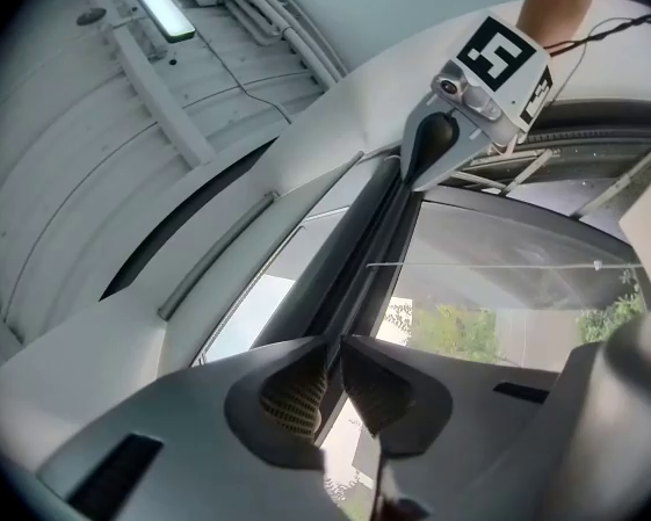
What distance is there between the surface at (250,185) and the dark roller housing at (373,243)?
80.0 cm
Measure the surface at (378,237) to the surface at (312,105), straight line.
46.5 cm
Please identify which of the surface at (312,105) and the dark roller housing at (373,243) is nearest the camera.
The dark roller housing at (373,243)
In terms of depth, which comes first from the camera: the surface at (470,216) or the surface at (281,240)?
The surface at (281,240)
how far apart the surface at (470,216) and the surface at (281,240)
42.7 cm
